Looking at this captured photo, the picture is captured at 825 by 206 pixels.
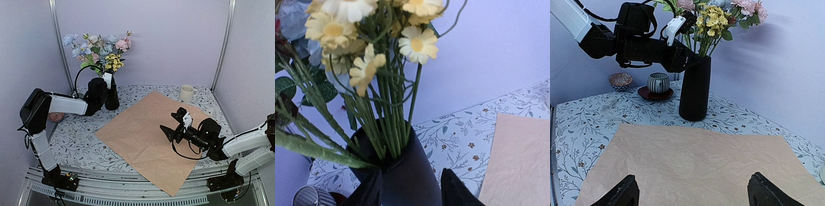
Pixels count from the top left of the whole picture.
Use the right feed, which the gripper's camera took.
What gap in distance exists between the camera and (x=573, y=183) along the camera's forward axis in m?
0.24

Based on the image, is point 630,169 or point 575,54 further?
point 575,54

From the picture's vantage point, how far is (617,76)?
71.7 cm

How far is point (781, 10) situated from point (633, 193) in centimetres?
65.8

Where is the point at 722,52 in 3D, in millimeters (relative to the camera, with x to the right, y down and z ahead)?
(162, -237, 685)

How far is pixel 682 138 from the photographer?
0.42m

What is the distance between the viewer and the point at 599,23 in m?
0.27

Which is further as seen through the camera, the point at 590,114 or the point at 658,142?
the point at 590,114

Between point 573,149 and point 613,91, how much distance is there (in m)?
0.45

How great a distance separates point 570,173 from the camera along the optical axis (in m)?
0.25

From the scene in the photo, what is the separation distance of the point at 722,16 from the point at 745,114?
15.61 inches

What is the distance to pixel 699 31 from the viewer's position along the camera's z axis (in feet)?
1.31

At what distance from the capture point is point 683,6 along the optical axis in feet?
1.25

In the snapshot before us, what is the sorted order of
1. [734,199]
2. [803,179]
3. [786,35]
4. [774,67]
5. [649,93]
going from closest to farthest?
[734,199]
[803,179]
[786,35]
[774,67]
[649,93]

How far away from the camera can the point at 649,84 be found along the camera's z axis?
64.8cm

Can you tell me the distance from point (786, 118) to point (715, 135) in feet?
1.01

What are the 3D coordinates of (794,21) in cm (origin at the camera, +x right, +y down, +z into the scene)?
(37.9, -29.4, 41.3)
